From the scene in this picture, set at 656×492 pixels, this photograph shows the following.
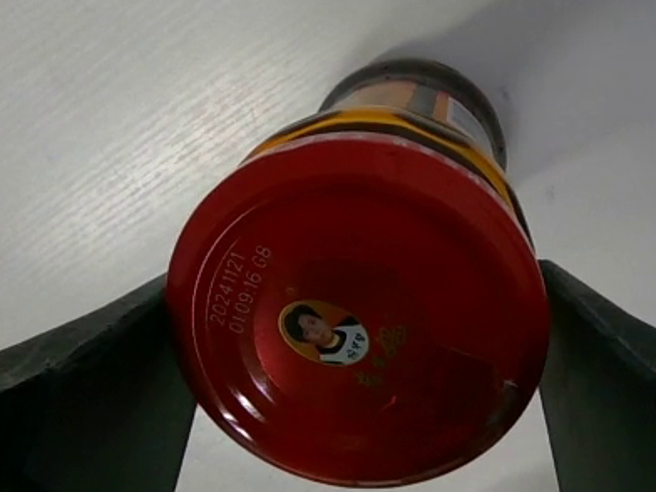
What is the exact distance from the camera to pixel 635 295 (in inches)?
9.35

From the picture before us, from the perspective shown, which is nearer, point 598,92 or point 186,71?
point 598,92

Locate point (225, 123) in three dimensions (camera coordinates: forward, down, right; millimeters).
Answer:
(242, -45, -37)

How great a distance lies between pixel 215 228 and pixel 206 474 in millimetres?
223

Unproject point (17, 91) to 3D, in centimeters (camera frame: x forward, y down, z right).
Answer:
(25.3, -5.8, -11.5)

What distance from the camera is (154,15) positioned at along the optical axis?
0.231 meters

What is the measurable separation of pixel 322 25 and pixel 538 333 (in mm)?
148

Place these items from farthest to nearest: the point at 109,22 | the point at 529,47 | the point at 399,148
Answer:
1. the point at 109,22
2. the point at 529,47
3. the point at 399,148

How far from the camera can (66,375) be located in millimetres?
89

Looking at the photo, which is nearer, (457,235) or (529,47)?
(457,235)

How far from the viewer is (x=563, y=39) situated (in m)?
0.208

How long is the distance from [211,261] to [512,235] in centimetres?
5.1

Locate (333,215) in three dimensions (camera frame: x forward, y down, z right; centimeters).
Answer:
(10.8, -0.5, 0.1)

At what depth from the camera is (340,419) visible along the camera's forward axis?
0.398ft

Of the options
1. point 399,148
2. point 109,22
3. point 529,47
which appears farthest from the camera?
point 109,22

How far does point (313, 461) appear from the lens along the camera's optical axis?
0.410ft

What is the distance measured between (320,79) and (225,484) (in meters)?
0.187

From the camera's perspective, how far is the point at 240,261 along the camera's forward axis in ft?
0.376

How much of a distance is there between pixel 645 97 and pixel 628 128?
0.038 ft

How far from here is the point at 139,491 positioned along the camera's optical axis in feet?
0.375

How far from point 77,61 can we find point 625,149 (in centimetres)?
19.8

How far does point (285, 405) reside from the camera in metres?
0.123

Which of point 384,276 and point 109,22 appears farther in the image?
point 109,22
